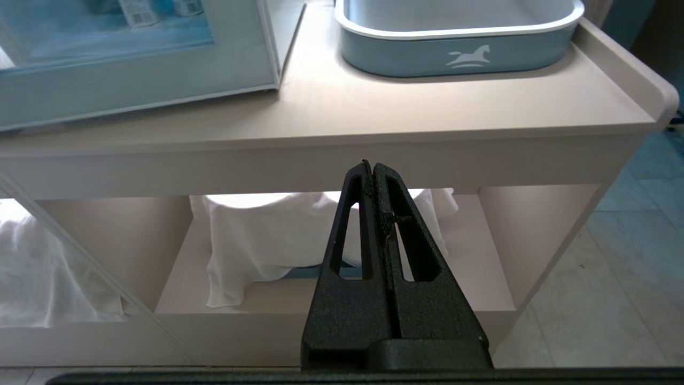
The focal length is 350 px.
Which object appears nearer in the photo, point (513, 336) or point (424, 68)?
point (424, 68)

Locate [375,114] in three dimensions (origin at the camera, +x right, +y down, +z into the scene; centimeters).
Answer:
(4.1, -9.7, 42.7)

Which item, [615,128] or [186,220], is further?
[186,220]

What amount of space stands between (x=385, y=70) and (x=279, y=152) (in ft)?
0.630

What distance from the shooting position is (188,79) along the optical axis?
0.436 meters

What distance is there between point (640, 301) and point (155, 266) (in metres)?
1.510

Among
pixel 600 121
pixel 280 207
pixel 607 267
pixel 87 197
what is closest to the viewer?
pixel 600 121

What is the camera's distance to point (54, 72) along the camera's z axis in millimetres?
400

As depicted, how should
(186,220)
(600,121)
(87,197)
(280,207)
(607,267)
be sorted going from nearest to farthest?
1. (600,121)
2. (87,197)
3. (280,207)
4. (186,220)
5. (607,267)

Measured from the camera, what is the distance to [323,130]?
0.408m

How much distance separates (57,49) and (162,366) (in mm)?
928

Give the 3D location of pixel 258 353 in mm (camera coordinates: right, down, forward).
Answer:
(-235, 447, 965)

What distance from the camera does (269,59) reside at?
0.428 metres

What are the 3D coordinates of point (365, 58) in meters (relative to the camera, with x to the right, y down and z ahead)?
(0.032, -0.188, 0.484)

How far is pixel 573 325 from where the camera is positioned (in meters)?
1.120

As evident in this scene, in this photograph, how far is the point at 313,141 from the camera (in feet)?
1.340

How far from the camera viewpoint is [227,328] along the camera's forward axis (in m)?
0.840

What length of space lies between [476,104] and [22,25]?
60.4 cm

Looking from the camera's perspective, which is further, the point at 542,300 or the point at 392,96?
the point at 542,300

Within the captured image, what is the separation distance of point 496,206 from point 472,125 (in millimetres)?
523

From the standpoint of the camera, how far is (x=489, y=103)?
430 millimetres

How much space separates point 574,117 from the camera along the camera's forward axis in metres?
0.401

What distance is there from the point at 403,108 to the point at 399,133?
1.93 inches
